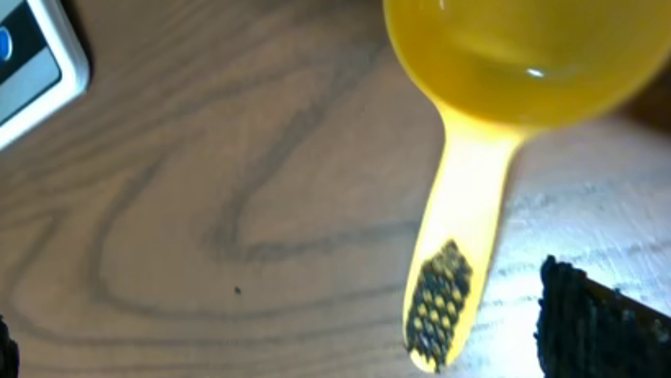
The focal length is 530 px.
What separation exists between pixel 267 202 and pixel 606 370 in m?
0.140

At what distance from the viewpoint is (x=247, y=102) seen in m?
0.202

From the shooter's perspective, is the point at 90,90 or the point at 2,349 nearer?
the point at 2,349

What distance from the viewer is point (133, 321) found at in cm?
26.1

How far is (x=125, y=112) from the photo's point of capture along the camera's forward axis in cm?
23.2

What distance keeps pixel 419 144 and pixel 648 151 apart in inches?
2.40

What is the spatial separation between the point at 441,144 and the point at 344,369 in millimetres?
95

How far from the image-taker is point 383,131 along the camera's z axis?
0.182 metres

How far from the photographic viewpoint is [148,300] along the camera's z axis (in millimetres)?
253

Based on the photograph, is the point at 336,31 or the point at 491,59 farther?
the point at 336,31

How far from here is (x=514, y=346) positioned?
181 millimetres

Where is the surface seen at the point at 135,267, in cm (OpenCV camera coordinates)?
(-9.8, 3.9, 25.2)

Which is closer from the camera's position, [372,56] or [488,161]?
[488,161]

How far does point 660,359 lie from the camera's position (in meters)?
0.075

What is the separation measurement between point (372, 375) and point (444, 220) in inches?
3.05

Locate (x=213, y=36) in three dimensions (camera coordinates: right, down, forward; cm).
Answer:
(-4.8, -6.0, 20.2)

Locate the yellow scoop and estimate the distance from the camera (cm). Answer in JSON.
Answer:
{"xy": [537, 0], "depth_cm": 14.8}

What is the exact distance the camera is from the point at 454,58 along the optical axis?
0.151m
